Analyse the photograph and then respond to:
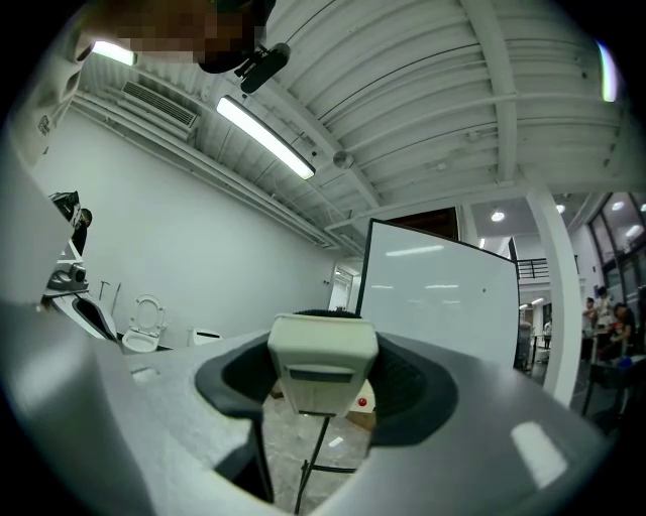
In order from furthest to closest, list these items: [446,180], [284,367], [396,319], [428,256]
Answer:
[446,180] → [428,256] → [396,319] → [284,367]

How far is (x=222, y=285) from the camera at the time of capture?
200.9cm

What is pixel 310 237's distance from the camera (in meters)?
3.228

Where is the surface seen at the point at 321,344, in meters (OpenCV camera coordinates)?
(-0.002, 0.041, 0.066)

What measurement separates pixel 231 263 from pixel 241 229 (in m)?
0.580

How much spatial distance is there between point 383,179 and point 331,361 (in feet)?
7.267

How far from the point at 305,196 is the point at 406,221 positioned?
5.589 feet

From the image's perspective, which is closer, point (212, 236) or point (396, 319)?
point (396, 319)

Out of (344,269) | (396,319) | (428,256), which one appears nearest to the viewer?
(396,319)

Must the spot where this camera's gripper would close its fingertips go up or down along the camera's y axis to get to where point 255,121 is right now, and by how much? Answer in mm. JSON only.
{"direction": "up", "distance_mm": 1270}

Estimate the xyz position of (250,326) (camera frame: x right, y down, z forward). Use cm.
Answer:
(-122.9, 115.7, 225.6)

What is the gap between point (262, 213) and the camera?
8.430ft

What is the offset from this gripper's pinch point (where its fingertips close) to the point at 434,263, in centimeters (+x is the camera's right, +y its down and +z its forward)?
(57.2, -1.7, 57.9)

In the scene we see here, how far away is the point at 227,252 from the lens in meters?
2.102

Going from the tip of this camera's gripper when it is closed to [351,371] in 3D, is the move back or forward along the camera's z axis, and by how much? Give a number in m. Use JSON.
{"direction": "back", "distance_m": 0.040}

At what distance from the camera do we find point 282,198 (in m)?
2.622

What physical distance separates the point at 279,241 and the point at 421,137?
261.6 cm

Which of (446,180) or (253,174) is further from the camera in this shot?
(253,174)

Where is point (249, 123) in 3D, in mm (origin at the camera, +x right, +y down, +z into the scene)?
(-689, -1227, 1046)

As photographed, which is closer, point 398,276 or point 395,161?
point 398,276

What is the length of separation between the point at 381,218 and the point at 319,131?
1.470 meters

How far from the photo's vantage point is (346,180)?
199.6 cm

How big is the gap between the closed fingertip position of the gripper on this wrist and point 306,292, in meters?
3.142

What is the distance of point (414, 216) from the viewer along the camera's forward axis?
2154 mm

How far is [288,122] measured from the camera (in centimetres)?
131.3

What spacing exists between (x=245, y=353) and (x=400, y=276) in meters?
0.723

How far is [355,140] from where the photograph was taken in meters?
1.411
